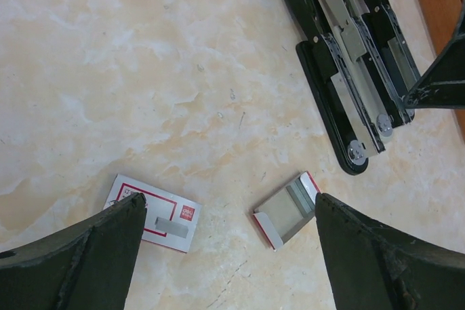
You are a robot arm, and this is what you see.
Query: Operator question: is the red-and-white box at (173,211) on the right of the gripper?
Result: No
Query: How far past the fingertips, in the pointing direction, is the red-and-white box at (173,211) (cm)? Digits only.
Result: 3.2
